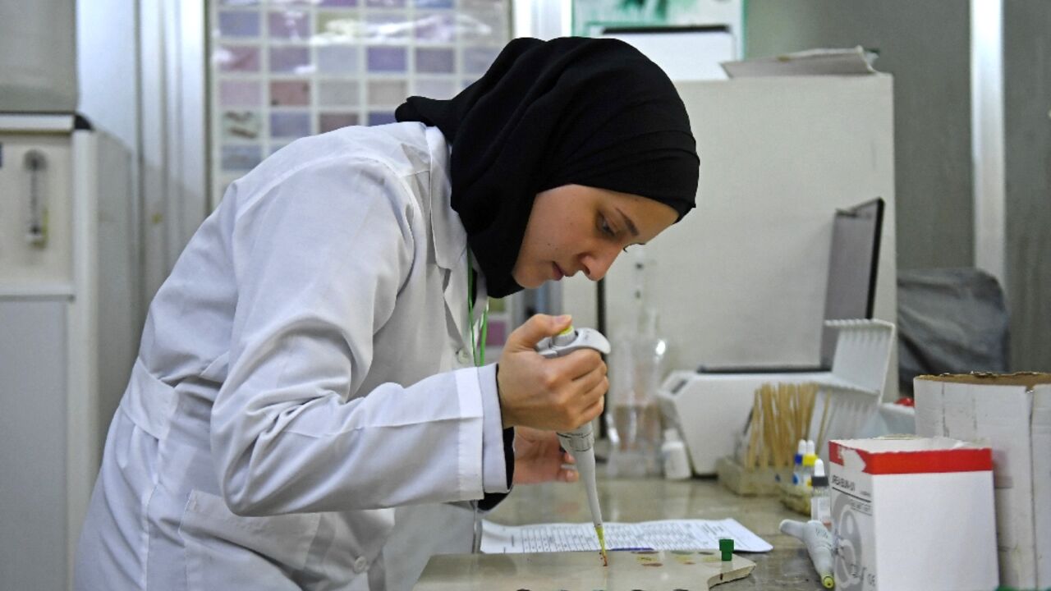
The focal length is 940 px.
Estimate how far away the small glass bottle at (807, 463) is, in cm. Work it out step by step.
Edge pixels: (810, 439), (802, 487)
Actual span ≈ 8.0 cm
Span in pixels = √((810 − 802)² + (487 − 439)²) = 49 px
Distance = focal length × actual span / span in pixels = 940 × 8.0 / 49 = 153.5 cm
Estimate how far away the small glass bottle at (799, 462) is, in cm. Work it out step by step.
Edge pixels: (802, 439), (796, 485)
Actual span ≈ 8.0 cm
Span in pixels = √((802 − 796)² + (485 − 439)²) = 46 px
Distance = focal length × actual span / span in pixels = 940 × 8.0 / 46 = 163.5 cm
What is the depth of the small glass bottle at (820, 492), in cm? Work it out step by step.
Edge pixels: (820, 458), (820, 522)
Actual span ≈ 8.6 cm
Span in pixels = 522 − 458 = 64 px
Distance = focal length × actual span / span in pixels = 940 × 8.6 / 64 = 126.3 cm
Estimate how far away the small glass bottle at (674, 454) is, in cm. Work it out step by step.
Edge pixels: (671, 427), (678, 480)
Actual span ≈ 11.5 cm
Span in pixels = √((678 − 671)² + (480 − 427)²) = 53 px
Distance = focal length × actual span / span in pixels = 940 × 11.5 / 53 = 204.0 cm
